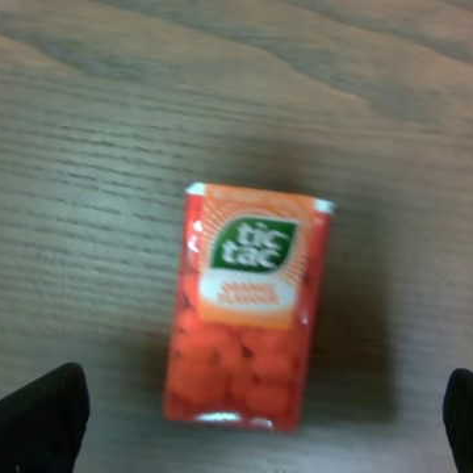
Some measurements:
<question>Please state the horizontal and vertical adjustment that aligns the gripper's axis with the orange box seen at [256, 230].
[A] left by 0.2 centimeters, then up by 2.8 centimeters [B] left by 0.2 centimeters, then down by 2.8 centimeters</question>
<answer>A</answer>
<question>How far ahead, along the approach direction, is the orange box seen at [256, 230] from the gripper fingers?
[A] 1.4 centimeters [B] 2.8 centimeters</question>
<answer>B</answer>
